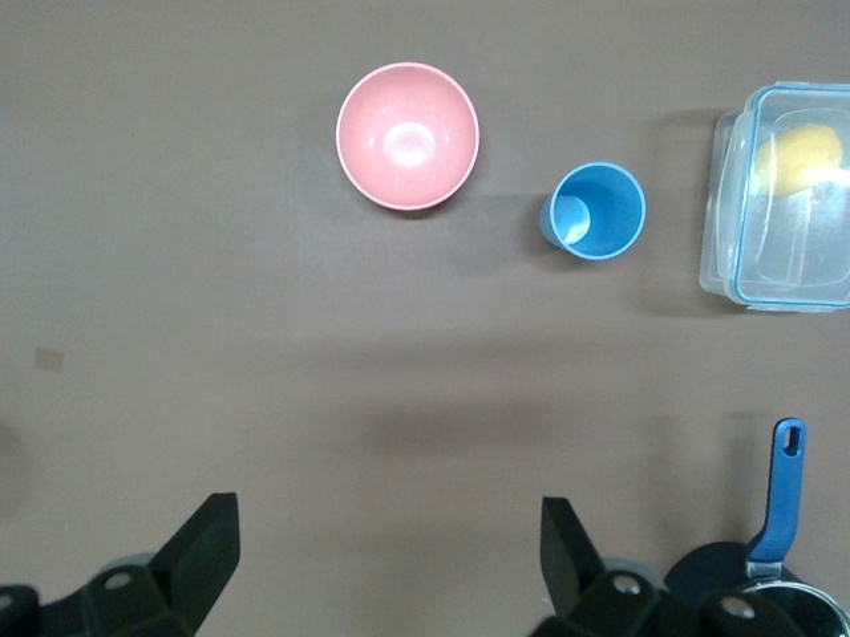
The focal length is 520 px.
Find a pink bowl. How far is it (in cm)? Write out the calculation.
Location: (408, 122)
Endpoints: (407, 63), (407, 209)
Apparent size = 209 - 63 = 146 px
True size ≈ 13.5 cm
Depth = focal length · true size / apparent size = 520 · 13.5 / 146 = 48.1 cm
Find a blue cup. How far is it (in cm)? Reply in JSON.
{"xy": [594, 212], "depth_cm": 53.4}
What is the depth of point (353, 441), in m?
0.57
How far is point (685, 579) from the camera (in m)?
0.57
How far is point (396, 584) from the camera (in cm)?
59.5
